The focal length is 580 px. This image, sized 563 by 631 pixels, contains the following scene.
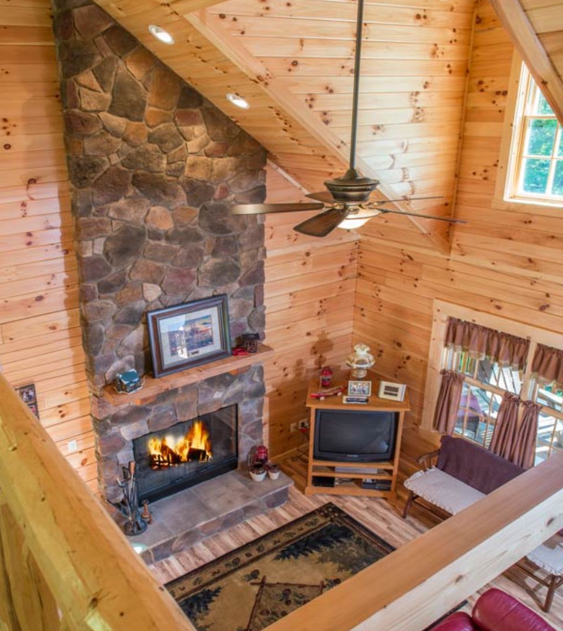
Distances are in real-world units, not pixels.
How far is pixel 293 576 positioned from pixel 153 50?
430 centimetres

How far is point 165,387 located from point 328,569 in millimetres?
2115

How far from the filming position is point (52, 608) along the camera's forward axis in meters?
0.95

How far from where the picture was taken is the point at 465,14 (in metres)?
4.25

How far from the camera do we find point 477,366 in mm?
5484

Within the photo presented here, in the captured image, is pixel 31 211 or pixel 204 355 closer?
pixel 31 211

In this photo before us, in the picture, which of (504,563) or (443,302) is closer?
(504,563)

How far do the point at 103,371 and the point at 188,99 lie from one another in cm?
221

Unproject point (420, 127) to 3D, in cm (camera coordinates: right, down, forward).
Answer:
(105, -143, 437)

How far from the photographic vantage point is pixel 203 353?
16.7 feet

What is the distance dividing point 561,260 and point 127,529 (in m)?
4.18

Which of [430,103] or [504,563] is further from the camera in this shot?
[430,103]

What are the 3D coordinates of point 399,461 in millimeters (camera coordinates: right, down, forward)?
(1265, 1571, 6273)

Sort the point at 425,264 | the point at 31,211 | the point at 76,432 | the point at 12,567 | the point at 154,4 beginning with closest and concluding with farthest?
the point at 12,567
the point at 154,4
the point at 31,211
the point at 76,432
the point at 425,264

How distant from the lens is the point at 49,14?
3662mm

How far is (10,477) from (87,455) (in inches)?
165

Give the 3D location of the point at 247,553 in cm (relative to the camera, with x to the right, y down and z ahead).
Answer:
(-30, 212, 517)

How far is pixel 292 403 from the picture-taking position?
638 cm

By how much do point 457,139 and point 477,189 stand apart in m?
0.45

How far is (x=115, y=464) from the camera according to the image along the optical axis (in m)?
4.89

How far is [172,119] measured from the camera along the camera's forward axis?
4272 mm

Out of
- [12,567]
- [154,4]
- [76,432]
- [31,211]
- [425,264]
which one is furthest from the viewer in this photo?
[425,264]

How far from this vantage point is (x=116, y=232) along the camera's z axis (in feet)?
14.0
